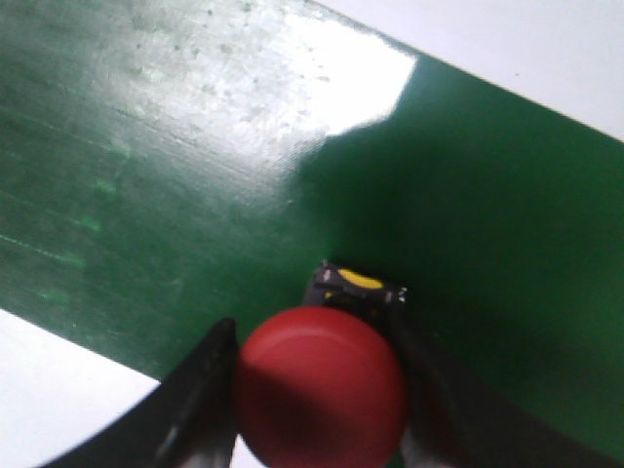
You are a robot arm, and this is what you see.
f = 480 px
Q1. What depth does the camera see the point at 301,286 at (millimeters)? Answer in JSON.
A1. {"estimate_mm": 176}

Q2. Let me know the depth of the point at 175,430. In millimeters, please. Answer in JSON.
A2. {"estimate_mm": 70}

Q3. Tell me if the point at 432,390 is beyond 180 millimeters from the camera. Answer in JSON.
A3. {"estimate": false}

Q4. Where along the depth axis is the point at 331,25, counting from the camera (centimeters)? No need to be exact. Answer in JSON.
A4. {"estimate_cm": 16}

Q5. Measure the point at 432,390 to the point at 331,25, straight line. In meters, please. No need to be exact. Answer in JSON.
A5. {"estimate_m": 0.13}

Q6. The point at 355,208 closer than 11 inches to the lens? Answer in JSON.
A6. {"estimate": true}

